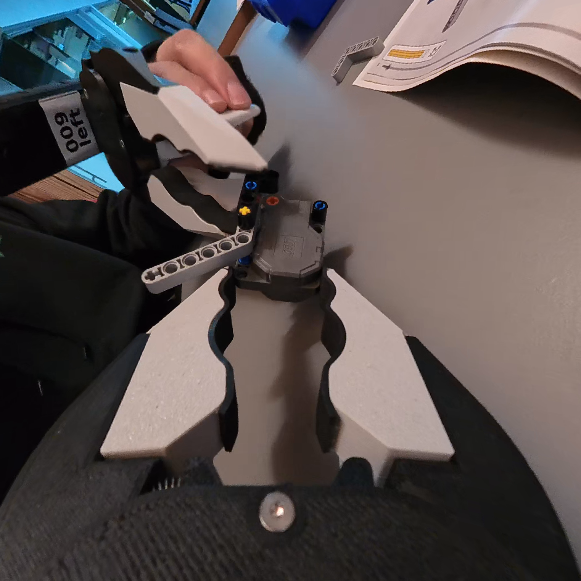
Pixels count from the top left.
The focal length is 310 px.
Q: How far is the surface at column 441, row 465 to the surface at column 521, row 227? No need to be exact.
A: Approximately 9 cm.
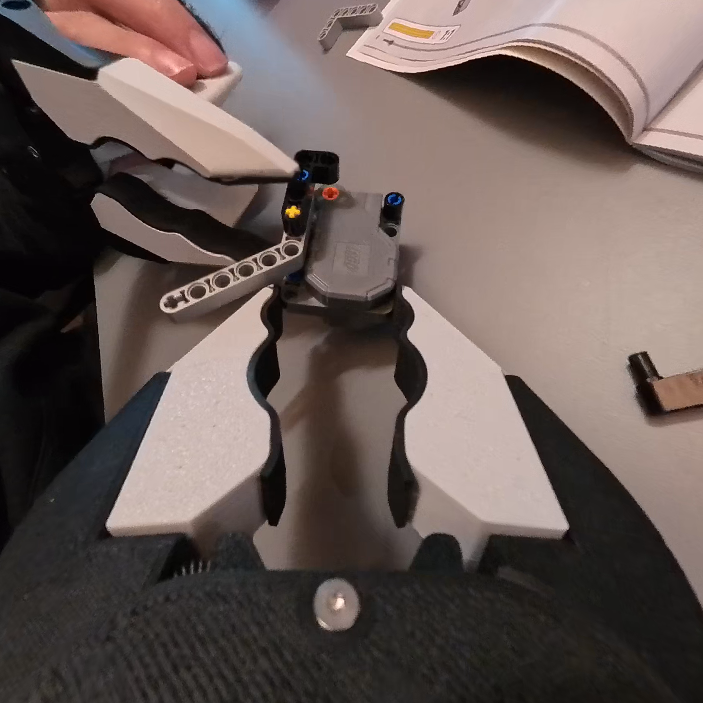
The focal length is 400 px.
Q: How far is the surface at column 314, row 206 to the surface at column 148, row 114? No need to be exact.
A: Approximately 6 cm.
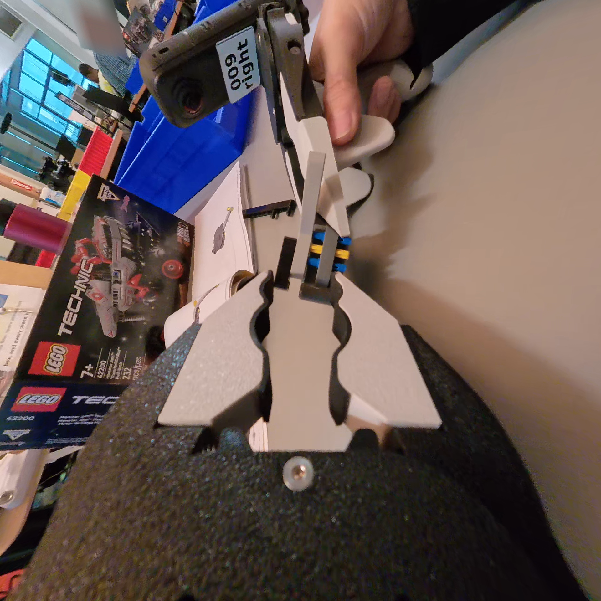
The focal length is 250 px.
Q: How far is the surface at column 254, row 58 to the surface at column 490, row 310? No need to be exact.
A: Approximately 24 cm.
